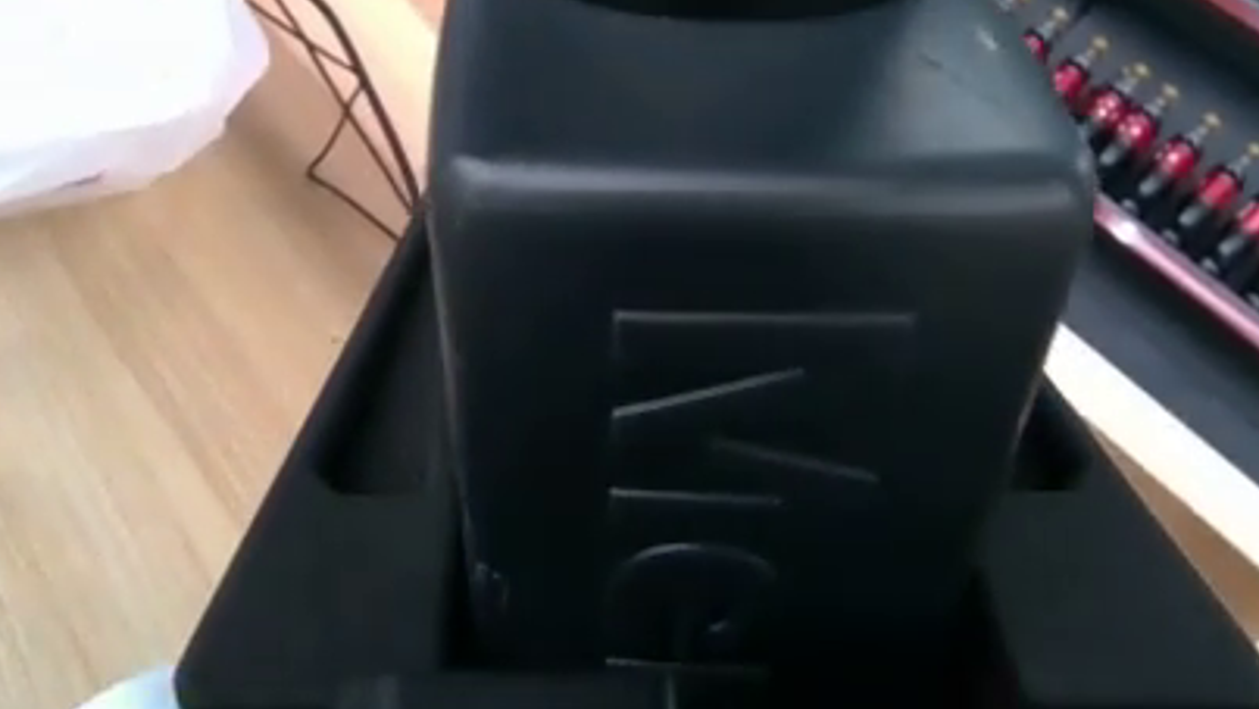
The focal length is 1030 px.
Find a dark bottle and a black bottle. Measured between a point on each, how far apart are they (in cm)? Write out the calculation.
Dark bottle: at (1201, 217), depth ≈ 170.1 cm
Black bottle: at (763, 170), depth ≈ 5.6 cm
Difference across the image ≈ 100.8 cm
Depth difference = 170.1 − 5.6 = 164.5 cm
Total distance = √(difference across the image² + depth difference²) = √(100.8² + 164.5²) = 192.9 cm
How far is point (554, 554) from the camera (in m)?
0.069
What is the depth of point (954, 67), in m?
0.062
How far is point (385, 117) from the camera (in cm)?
57.8
